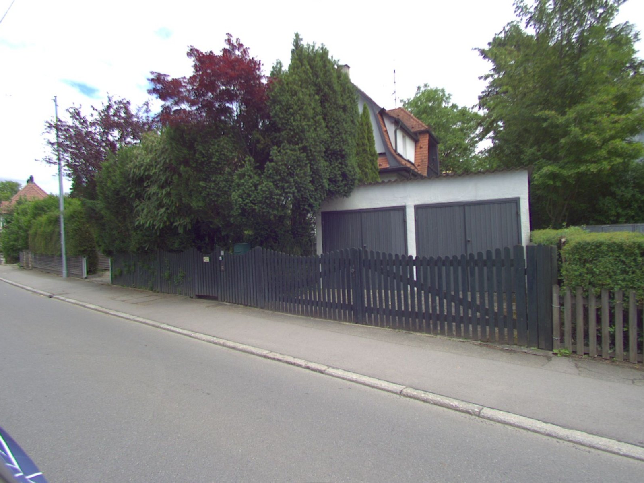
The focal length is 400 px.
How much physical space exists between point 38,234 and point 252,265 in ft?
66.3

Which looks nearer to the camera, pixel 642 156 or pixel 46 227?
pixel 642 156

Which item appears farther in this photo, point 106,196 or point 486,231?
point 106,196

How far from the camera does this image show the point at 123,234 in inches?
504

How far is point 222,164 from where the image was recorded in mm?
8563

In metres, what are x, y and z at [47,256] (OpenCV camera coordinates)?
(-14.88, 0.81, 21.68)

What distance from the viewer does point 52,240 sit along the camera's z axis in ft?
66.4

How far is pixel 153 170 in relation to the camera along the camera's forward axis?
10.1 meters

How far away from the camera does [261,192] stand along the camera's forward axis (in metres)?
8.14

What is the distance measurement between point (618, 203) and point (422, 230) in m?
5.59

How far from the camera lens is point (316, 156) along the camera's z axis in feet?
28.0

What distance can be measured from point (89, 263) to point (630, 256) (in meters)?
19.1

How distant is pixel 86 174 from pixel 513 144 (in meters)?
13.9

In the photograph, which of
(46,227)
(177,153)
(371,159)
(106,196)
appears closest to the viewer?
(177,153)

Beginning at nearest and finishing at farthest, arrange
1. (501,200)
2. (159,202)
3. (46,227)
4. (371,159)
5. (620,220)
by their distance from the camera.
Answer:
(501,200) → (159,202) → (620,220) → (371,159) → (46,227)

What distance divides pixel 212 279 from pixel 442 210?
635cm

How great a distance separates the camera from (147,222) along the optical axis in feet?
35.1

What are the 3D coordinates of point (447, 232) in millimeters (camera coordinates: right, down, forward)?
(3056, -220, 9773)

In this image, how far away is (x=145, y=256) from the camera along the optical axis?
41.5 feet

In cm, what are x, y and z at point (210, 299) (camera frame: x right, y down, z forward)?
(-296, 150, 1065)

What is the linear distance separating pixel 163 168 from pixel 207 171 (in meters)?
1.77

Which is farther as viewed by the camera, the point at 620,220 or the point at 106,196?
the point at 106,196

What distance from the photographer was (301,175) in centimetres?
825
